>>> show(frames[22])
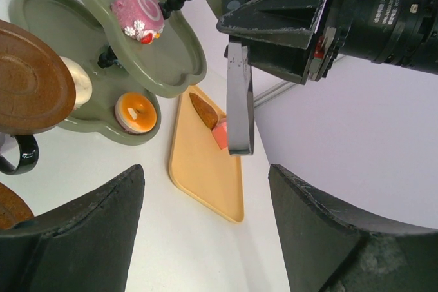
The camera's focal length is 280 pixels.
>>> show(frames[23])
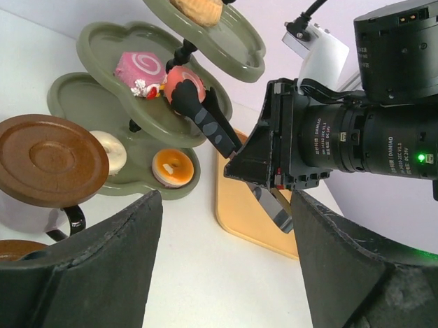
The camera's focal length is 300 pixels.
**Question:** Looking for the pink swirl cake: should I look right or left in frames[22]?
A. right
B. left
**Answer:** B

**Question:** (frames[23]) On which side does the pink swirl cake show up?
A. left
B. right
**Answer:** A

